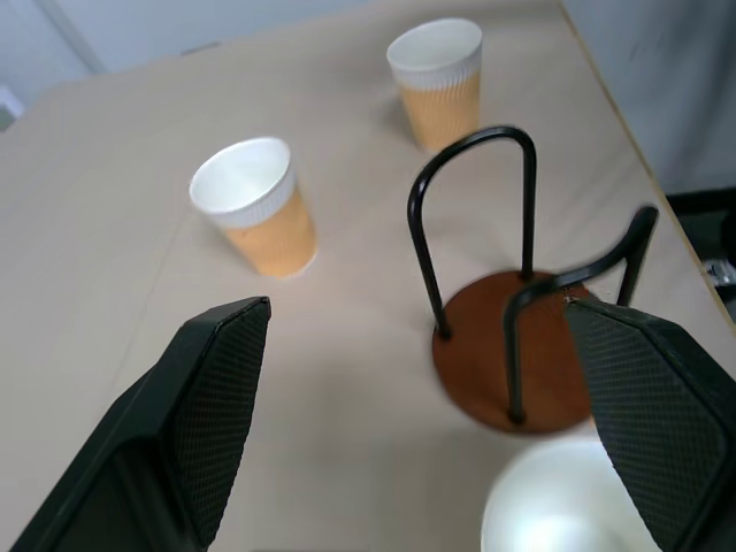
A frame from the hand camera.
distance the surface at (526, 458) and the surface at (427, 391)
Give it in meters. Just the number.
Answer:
0.115
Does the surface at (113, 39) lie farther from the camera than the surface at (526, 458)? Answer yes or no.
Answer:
yes
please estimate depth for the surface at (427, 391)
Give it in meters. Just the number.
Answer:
0.271
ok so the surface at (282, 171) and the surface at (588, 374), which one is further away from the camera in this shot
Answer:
surface at (282, 171)
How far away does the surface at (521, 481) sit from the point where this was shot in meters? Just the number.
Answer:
0.165
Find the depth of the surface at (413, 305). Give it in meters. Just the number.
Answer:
0.308
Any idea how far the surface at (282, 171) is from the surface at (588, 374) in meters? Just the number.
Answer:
0.268
